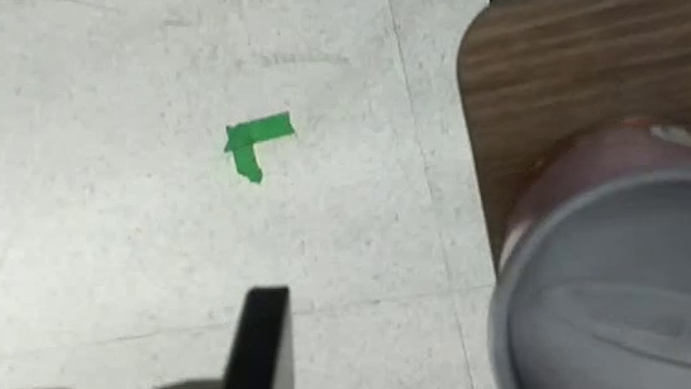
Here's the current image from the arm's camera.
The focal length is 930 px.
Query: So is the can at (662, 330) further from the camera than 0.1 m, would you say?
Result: yes
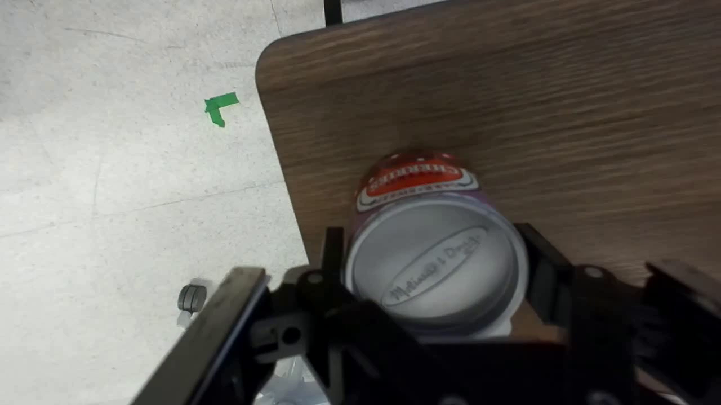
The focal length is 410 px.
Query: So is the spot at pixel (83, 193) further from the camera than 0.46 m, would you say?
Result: yes
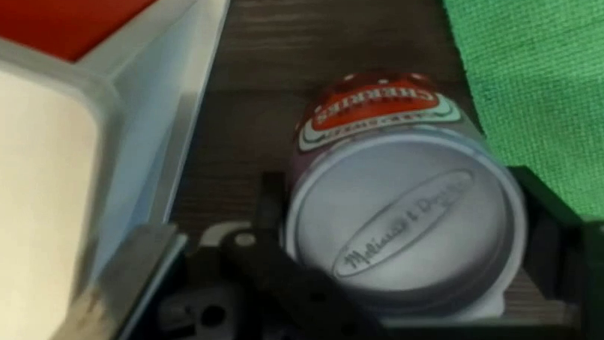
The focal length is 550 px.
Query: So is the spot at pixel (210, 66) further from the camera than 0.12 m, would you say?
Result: yes
